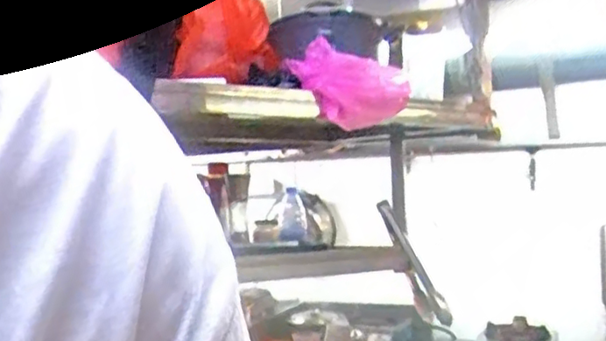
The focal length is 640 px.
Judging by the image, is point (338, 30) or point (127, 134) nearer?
point (127, 134)

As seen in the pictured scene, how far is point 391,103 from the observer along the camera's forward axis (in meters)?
1.15

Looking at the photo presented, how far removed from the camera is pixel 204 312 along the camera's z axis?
23.4 centimetres

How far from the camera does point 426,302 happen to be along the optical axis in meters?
1.39

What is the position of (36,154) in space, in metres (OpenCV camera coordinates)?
(-0.087, -0.005, 0.209)

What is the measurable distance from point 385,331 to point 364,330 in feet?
0.30

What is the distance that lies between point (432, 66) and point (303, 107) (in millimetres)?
349

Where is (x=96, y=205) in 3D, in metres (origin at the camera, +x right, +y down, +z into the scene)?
(-0.069, 0.012, 0.214)

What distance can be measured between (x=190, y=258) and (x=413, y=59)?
1142 mm

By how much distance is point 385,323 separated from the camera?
2.48 m

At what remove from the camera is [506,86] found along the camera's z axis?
2.75m

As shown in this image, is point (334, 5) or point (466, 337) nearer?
point (334, 5)

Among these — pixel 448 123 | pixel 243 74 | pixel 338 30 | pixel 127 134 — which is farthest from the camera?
pixel 448 123

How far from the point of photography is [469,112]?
1.27 meters

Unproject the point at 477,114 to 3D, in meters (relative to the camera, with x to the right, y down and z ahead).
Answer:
(0.345, -0.110, 1.269)

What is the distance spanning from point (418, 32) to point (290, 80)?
35.6 cm

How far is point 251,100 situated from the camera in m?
1.08

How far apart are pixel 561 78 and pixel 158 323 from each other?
97.70 inches

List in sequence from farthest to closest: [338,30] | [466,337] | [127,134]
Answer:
[466,337] → [338,30] → [127,134]

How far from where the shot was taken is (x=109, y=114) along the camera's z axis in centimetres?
22.8

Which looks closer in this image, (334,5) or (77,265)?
(77,265)

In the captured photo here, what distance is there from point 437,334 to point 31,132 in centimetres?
281.8

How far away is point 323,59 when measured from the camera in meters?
1.11
